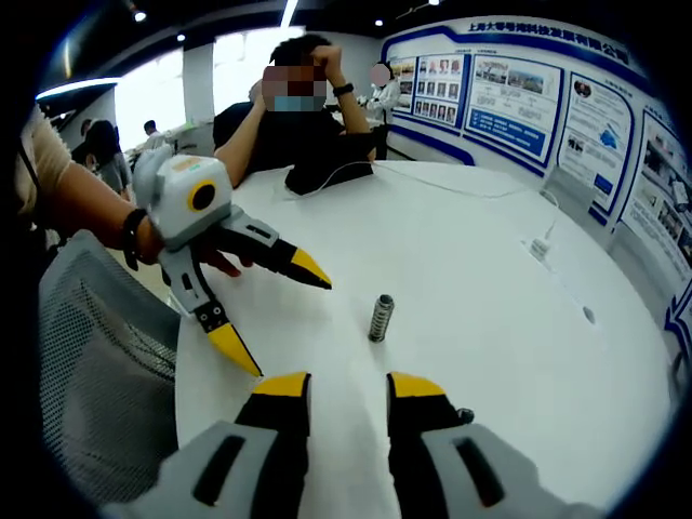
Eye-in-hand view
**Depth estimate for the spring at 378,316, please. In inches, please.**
7.4

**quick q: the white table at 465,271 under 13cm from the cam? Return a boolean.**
false

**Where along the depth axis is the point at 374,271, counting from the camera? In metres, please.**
0.288

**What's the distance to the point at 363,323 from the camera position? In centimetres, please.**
22.8

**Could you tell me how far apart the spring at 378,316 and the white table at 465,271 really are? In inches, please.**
7.1

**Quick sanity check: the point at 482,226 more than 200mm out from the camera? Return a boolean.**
true

